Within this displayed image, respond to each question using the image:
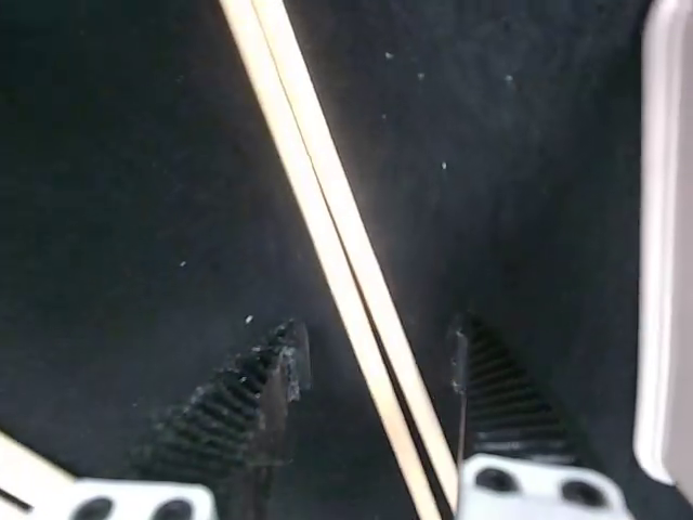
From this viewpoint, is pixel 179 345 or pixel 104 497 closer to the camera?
pixel 104 497

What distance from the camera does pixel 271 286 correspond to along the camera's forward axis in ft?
0.39

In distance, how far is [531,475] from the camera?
0.250ft

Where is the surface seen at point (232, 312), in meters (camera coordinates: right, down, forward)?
(-0.030, 0.013, 0.119)

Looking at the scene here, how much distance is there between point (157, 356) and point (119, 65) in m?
0.07

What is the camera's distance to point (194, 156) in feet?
0.34

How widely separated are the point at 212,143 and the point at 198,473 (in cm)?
6.4

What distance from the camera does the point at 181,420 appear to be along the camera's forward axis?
0.09m

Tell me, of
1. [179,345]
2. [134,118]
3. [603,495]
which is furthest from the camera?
[179,345]

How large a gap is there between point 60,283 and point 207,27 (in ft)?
0.21

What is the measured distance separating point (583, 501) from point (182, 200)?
0.09 metres

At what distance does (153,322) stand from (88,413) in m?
0.03

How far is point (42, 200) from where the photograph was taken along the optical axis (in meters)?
0.10

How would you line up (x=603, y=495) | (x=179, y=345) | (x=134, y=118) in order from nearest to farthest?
(x=603, y=495), (x=134, y=118), (x=179, y=345)

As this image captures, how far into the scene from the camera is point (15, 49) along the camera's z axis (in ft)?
0.30

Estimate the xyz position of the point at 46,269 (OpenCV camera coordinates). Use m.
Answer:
(-0.068, 0.002, 0.108)

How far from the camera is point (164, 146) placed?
102mm

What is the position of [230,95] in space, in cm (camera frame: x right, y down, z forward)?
(-2.6, -3.4, 10.0)

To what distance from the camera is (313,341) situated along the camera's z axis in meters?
0.12

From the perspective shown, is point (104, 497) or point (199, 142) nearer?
point (104, 497)

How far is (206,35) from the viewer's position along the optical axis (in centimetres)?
9.5

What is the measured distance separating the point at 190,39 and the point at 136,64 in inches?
0.45
